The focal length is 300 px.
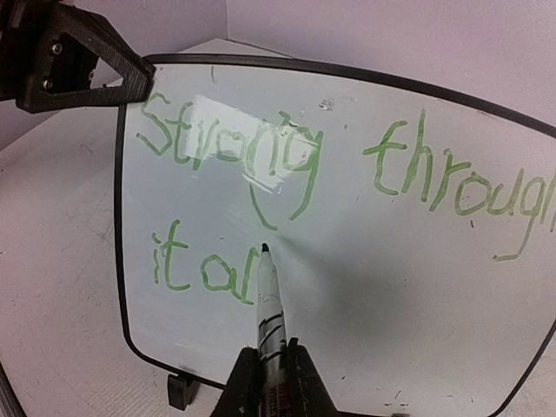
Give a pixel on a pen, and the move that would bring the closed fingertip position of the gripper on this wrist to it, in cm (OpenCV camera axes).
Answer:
[268, 300], offset (-0.4, -1.7, 1.4)

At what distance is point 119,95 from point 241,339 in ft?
0.529

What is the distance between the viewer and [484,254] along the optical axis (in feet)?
0.432

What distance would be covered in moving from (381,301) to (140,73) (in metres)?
0.181

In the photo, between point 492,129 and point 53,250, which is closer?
point 492,129

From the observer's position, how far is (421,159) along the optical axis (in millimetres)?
130

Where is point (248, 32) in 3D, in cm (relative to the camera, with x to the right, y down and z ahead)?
(-5.9, -46.5, 69.3)

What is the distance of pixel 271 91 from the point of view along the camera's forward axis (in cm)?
13.8

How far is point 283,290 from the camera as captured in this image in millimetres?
161

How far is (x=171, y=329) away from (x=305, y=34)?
25.49 inches

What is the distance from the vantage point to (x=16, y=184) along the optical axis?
35.1 cm

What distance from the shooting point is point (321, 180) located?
144 mm

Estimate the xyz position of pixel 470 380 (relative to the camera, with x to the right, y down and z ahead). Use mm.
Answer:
(135, 116, 148)

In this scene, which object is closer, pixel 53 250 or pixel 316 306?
pixel 316 306

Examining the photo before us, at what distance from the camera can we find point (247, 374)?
0.074m

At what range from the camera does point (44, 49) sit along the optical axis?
11.8 cm

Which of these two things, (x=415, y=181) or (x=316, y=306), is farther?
(x=316, y=306)

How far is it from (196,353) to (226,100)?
0.162m
